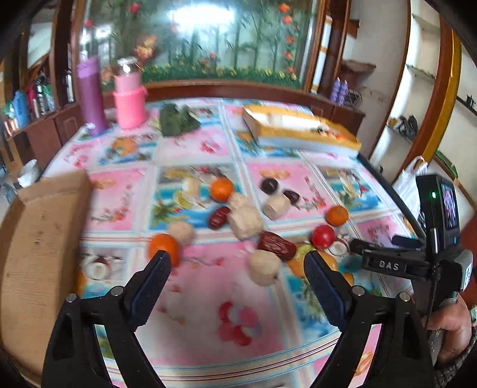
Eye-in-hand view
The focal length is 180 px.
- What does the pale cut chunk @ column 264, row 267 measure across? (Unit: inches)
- Roughly 1.2 inches.
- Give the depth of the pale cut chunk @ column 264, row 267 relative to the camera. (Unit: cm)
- About 16.0 centimetres.
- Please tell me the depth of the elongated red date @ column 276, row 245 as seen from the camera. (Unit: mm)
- Approximately 179 millimetres.
